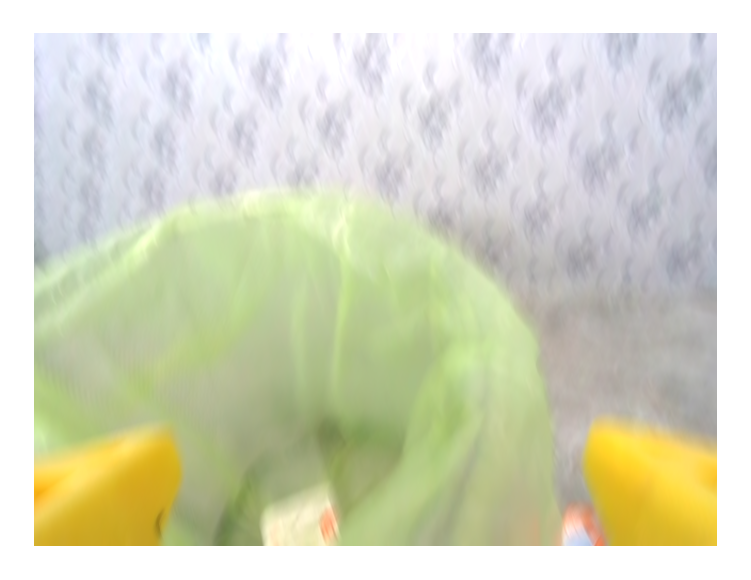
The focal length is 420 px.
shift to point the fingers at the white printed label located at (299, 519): Left by 6 cm, down by 24 cm.
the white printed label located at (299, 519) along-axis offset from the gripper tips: 15 cm.
